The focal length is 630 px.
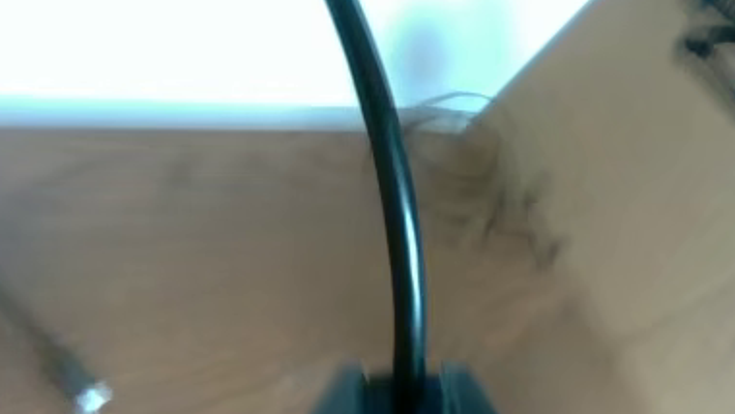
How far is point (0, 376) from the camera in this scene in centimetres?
42.5

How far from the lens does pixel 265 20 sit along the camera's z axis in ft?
2.022

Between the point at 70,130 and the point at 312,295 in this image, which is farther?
the point at 312,295

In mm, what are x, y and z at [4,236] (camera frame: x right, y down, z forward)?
(-264, 21, 476)

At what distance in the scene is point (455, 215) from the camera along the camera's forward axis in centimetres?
82.8

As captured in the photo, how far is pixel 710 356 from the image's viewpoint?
800mm

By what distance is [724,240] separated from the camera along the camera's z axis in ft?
2.535

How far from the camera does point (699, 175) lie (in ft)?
2.584

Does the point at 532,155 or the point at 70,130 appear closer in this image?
the point at 70,130

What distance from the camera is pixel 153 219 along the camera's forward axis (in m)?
0.557

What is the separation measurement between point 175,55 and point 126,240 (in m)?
0.187

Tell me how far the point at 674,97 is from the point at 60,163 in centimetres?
71.9

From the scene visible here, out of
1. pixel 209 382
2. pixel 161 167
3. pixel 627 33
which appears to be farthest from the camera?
pixel 627 33

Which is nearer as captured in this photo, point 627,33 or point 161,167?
point 161,167

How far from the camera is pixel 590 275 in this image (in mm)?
912

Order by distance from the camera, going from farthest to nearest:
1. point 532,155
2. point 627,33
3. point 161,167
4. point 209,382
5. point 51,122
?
point 532,155 → point 627,33 → point 161,167 → point 51,122 → point 209,382

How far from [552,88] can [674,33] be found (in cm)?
19.1

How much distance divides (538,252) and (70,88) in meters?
0.629

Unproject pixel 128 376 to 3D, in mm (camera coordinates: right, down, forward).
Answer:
(-172, 122, 471)

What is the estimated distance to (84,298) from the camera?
0.484m

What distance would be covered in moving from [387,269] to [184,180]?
0.234 metres

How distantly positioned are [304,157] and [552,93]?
426 millimetres

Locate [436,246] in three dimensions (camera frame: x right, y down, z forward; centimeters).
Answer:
(8.5, 4.8, 76.5)
